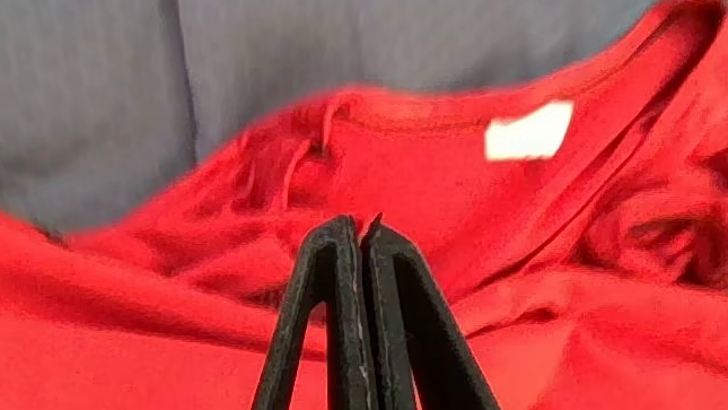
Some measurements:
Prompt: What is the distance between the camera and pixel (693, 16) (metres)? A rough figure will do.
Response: 0.31

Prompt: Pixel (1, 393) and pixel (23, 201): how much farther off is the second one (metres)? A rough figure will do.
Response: 0.05

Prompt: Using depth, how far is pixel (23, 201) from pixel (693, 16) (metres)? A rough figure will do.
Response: 0.26

